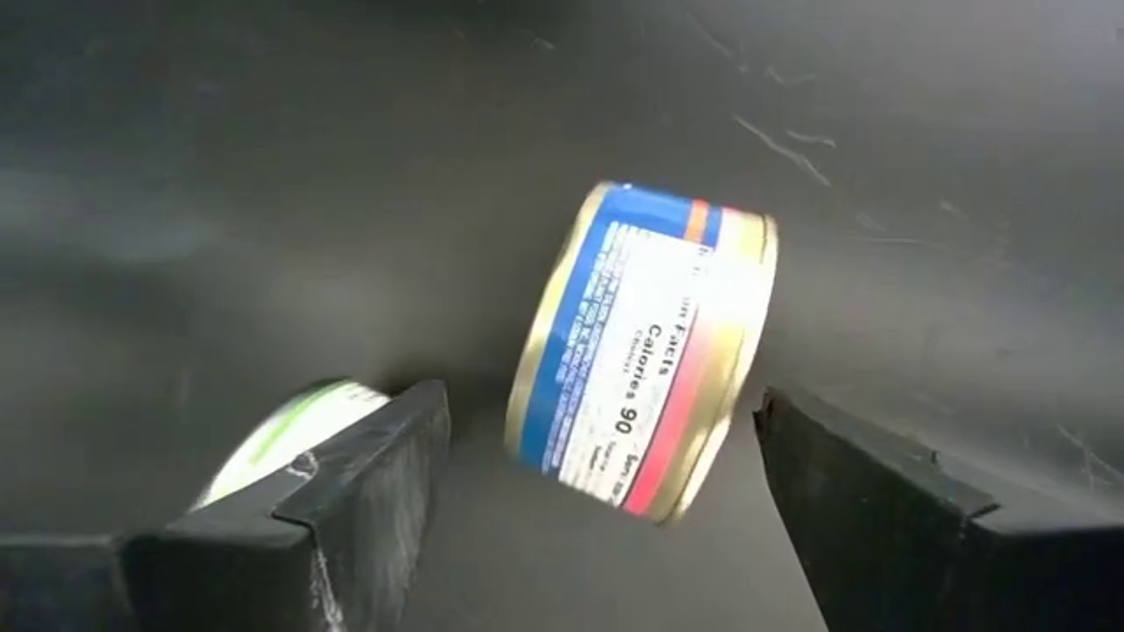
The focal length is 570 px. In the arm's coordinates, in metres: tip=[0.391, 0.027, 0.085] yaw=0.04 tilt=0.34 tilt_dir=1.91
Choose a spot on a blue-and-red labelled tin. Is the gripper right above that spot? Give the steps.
Blue-and-red labelled tin: pixel (650, 318)
Spot straight below the gripper: (615, 400)
Gap right in the image ≈ 0.007 m
Gap up in the image ≈ 0.017 m
Image right, in the arm's axes = (cos(yaw), sin(yaw)) = (cos(0.04), sin(0.04)) = (0.999, 0.040)
Image up, in the arm's axes = (-sin(yaw), cos(yaw)) = (-0.040, 0.999)
Move = gap right · image right + gap up · image up = 0.007 · (0.999, 0.040) + 0.017 · (-0.040, 0.999) = (0.006, 0.017) m
Goal = tip + move = (0.391, 0.027) + (0.006, 0.017) = (0.397, 0.044) m
Distance to move = √(0.006² + 0.017²) = 0.018 m
Lined up (within 0.02 m)? 0.018 < 0.02, so yes
